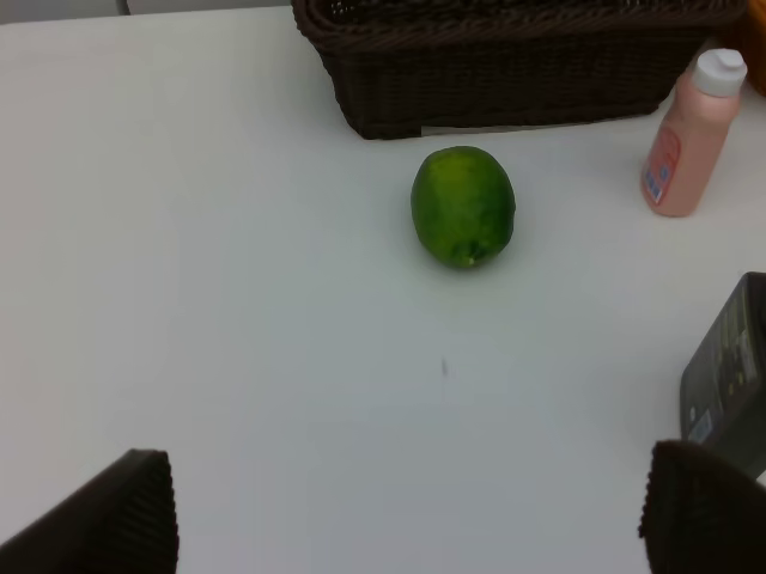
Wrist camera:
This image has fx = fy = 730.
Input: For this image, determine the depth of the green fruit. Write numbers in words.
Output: forty-two centimetres
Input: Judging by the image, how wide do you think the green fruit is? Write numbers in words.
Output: six centimetres
